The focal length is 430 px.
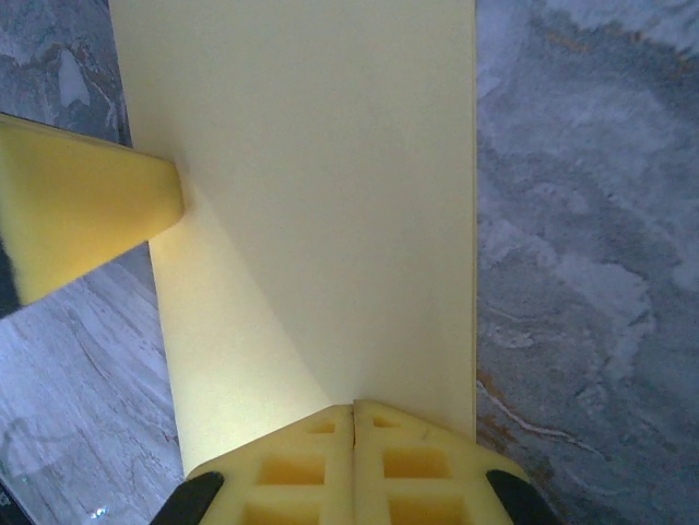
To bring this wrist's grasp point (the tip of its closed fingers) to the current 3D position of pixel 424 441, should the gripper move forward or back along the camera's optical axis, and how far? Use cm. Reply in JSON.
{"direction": "back", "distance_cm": 2.1}

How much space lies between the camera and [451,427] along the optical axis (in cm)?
8.1

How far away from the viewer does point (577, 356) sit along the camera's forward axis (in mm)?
65

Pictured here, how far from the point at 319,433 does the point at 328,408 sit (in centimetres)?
1.1

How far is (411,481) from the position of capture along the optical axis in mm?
61

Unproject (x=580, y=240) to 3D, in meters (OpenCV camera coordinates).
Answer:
(0.033, -0.003, 0.061)

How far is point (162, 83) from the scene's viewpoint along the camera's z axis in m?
0.110

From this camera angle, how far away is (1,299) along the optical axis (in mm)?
81

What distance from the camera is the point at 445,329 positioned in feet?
0.253

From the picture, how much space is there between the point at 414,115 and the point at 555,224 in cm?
2.9

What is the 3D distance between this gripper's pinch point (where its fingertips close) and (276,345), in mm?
27

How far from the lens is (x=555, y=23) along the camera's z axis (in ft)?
0.187

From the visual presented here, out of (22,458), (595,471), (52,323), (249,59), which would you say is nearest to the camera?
(595,471)

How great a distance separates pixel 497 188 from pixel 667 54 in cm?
2.6

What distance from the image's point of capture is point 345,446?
0.072 m

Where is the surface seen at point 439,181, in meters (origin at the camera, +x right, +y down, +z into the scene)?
(0.015, -0.014, 0.072)

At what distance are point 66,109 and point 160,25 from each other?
0.218 ft

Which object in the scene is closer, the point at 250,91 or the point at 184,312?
the point at 250,91

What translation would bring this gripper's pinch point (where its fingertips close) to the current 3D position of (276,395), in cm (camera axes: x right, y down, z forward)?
(-2.0, -0.2, 1.6)

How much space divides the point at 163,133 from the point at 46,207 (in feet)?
0.135

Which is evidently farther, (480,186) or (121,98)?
(121,98)

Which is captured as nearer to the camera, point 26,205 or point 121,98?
point 26,205

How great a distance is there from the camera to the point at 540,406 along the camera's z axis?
70mm

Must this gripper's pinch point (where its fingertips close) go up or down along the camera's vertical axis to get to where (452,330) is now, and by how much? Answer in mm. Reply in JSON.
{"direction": "up", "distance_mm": 23}

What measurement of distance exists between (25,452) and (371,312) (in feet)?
1.091

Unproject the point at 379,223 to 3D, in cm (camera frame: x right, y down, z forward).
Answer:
(0.5, -0.7, 8.1)

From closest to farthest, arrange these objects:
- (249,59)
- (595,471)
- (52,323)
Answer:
(595,471)
(249,59)
(52,323)
